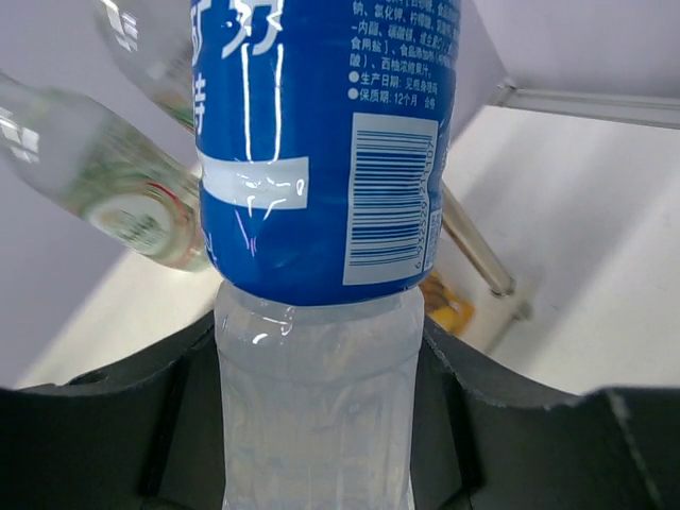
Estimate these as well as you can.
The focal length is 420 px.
how far away is the bottle located at x=319, y=159 from the camera in this shot
In centimetres, please.
7.5
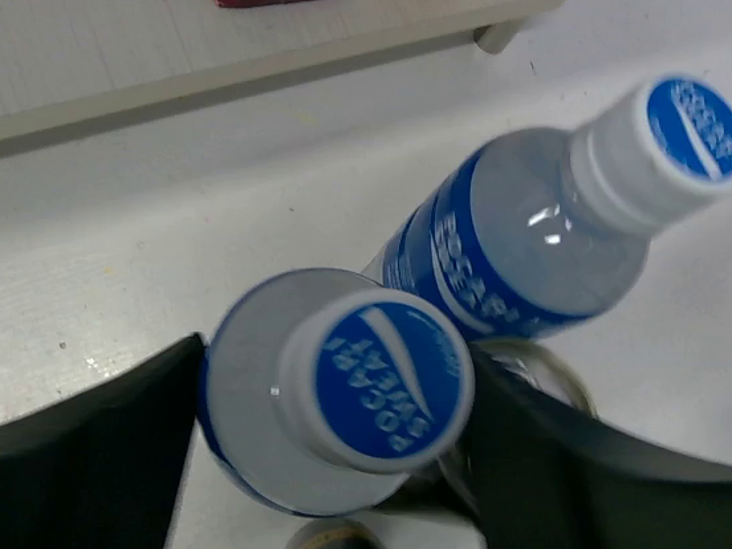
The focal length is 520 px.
how far away is pixel x=409, y=135 from the camera in this shot
In centimetres, please.
33.2
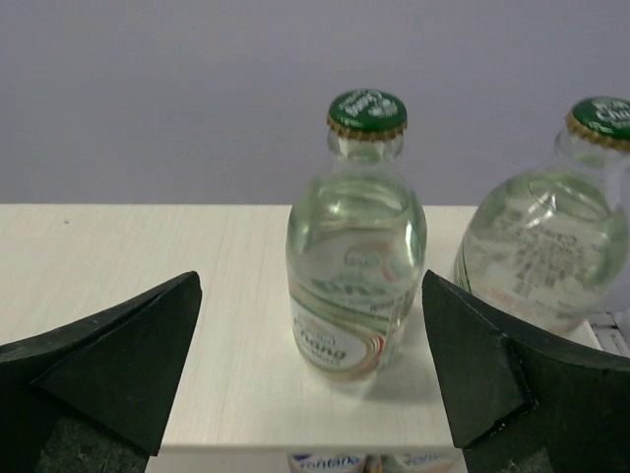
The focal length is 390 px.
how far away is pixel x=47, y=253 from the camera in this shot
In centimetres, please.
30.4
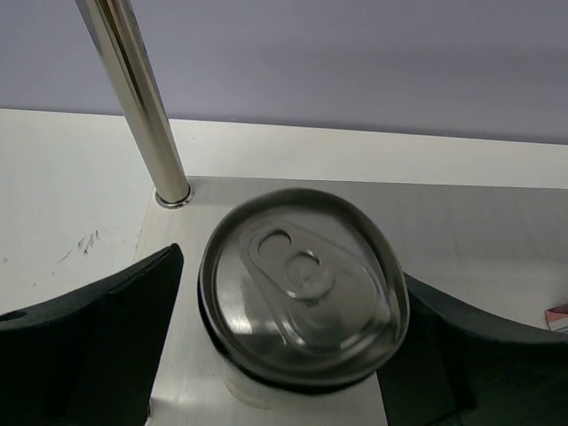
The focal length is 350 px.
how far away is the metal leg located at x=134, y=98 from the camera in this shot
In centimetres, please.
19.4
